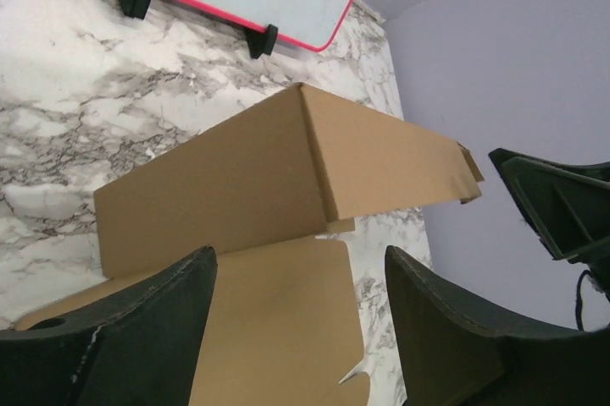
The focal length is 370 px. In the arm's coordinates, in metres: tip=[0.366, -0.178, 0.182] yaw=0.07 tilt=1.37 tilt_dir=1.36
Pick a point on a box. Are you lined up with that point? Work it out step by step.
Box: at (312, 162)
Where the gripper would land, going straight down: (97, 288)
Gap right in the image ≈ -0.010 m, after correcting for the viewing angle (in raw pixels, the point is right of the landing spot)
Gap up in the image ≈ 0.034 m
Image right, in the arm's axes = (cos(yaw), sin(yaw)) = (cos(0.07), sin(0.07)) = (0.998, 0.070)
Image up, in the arm's axes = (-sin(yaw), cos(yaw)) = (-0.070, 0.998)
Move = gap right × image right + gap up × image up = -0.010 × (0.998, 0.070) + 0.034 × (-0.070, 0.998) = (-0.012, 0.033) m
New position = tip + move = (0.366, -0.178) + (-0.012, 0.033) = (0.354, -0.145) m
Length of the move = √((-0.012)² + 0.033²) = 0.035 m
Lined up (within 0.02 m)? 0.035 ≥ 0.02, so no
